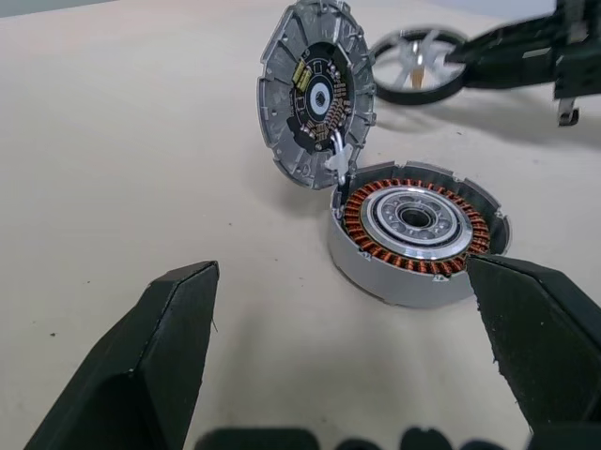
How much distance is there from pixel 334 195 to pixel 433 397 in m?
0.099

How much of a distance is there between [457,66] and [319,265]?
0.195m

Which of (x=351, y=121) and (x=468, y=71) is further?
(x=468, y=71)

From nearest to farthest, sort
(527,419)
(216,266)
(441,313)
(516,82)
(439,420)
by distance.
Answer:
1. (527,419)
2. (216,266)
3. (439,420)
4. (441,313)
5. (516,82)

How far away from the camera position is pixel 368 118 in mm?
202

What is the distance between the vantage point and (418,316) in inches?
6.87

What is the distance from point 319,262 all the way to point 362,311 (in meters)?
0.034

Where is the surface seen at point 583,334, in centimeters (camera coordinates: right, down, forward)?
(4.8, 1.8, 6.3)

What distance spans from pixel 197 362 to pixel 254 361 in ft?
0.231

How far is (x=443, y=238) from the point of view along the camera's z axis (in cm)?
17.3

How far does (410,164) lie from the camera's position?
21.2 centimetres

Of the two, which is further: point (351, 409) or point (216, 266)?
point (351, 409)

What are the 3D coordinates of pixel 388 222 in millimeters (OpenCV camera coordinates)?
(42, -2, 179)

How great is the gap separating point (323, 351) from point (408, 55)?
24.1 cm

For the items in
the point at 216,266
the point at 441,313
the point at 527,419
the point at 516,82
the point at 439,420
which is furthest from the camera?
the point at 516,82

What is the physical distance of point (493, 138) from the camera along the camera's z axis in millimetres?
291

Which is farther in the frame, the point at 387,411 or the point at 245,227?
the point at 245,227

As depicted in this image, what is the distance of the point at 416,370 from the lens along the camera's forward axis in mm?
153

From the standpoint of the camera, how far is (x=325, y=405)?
0.138m

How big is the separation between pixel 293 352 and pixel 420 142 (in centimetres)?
19.1

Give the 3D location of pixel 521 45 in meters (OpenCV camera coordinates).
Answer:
(0.147, -0.121, 0.246)

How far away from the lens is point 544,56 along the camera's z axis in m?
0.238

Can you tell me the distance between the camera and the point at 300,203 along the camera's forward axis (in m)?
0.223
